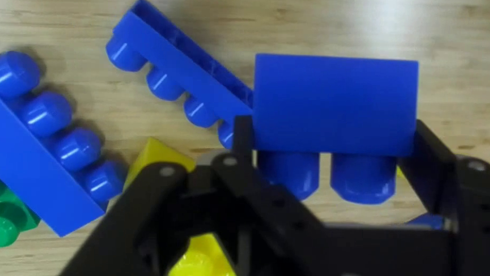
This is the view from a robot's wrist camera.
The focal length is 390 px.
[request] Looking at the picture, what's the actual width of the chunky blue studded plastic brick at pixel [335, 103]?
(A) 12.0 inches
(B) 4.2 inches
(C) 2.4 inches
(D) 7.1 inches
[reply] (C)
